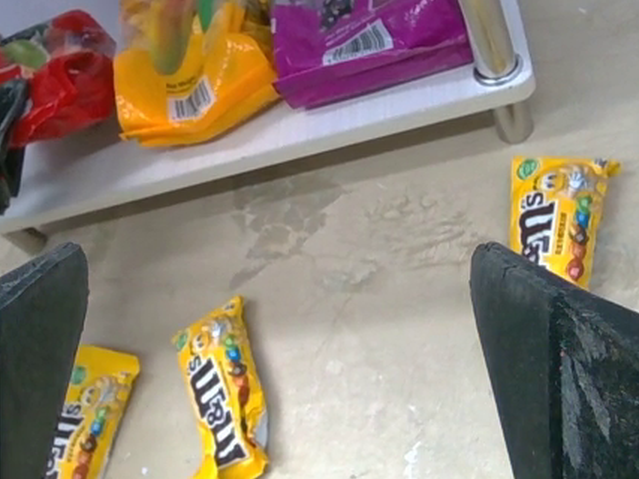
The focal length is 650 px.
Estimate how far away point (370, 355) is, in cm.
41.7
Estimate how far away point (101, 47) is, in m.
0.558
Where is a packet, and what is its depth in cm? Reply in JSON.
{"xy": [557, 183], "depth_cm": 39.0}
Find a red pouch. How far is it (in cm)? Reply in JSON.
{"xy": [60, 51], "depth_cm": 52.9}
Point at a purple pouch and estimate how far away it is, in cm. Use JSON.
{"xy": [368, 18], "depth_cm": 42.7}
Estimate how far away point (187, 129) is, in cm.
48.1
